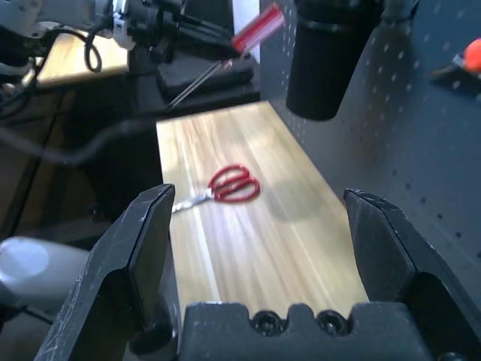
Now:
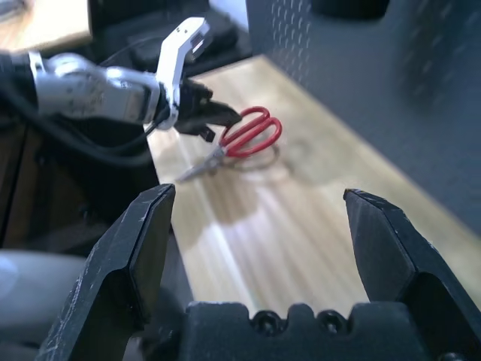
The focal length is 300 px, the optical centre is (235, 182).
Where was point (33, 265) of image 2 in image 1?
[61, 252]
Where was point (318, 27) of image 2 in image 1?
hidden
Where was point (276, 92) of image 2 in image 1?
[273, 136]
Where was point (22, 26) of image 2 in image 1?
[72, 49]
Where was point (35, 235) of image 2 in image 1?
[46, 223]
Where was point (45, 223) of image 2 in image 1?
[56, 214]
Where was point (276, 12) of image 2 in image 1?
[281, 71]
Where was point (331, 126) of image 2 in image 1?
[310, 173]
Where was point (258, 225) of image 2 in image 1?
[235, 246]
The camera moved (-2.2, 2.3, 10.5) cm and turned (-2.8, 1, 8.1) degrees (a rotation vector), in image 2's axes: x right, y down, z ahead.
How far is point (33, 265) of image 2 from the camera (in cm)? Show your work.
Match in image 1: (61, 252)
Lens distortion: small
With the camera's turn undone = (61, 252) rotated by (2.8, -1, -8.1) degrees = (67, 261)
Shift in x = 67 − 33 = 34 px
Pixels from centre = 67 − 235 = -168 px
Depth = (focal length × move right − pixels from centre × move ahead) / shift = (300 × (-2.2) − (-168) × 10.5) / 34 = (-660 − (-1764)) / 34 = 1104 / 34 = 32.5 cm
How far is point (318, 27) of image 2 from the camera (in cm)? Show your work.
Match in image 1: hidden, so can't triangulate
Depth by eye ≈ 43.2 cm
